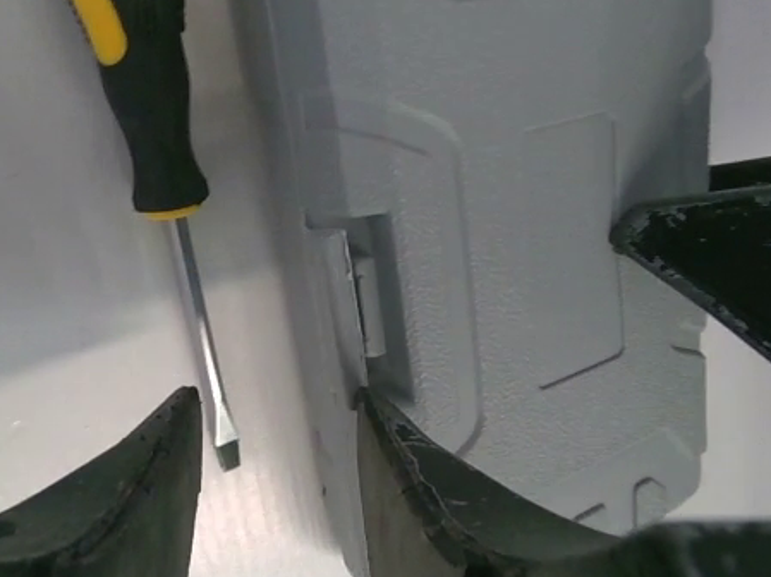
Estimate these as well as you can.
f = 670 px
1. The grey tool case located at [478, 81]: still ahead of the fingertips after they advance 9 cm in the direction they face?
No.
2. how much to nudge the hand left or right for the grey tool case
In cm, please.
4.4 cm right.
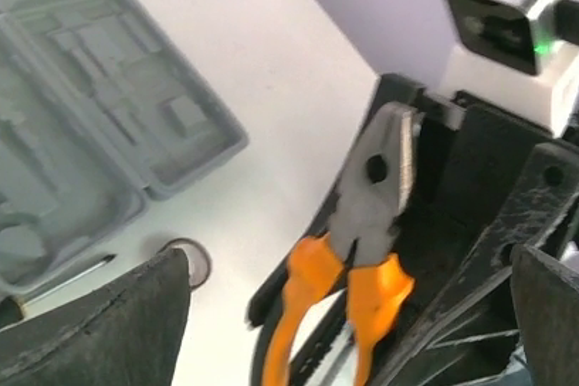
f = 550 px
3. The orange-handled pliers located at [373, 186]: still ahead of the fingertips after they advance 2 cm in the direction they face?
Yes.
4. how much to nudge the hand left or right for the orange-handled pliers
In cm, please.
0.8 cm right.
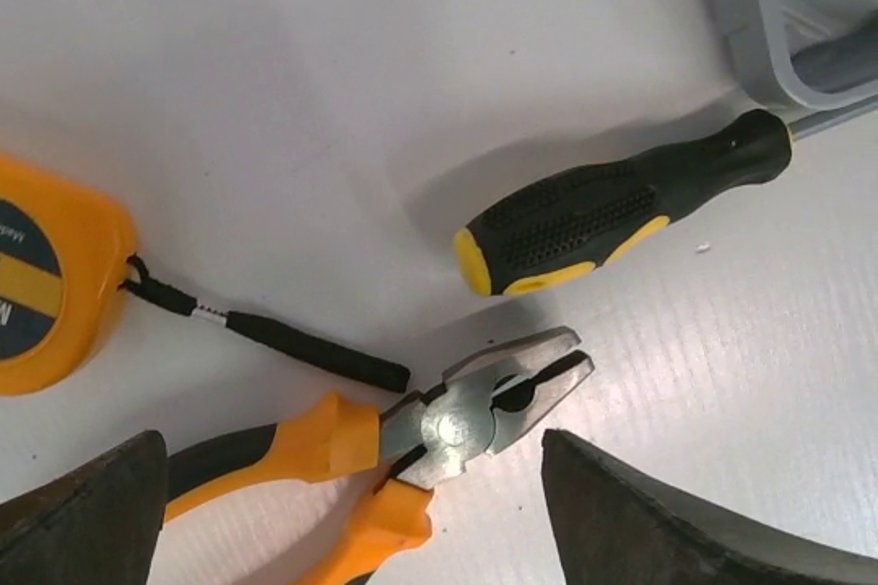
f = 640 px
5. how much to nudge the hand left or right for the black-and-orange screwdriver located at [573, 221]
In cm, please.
5.0 cm right.
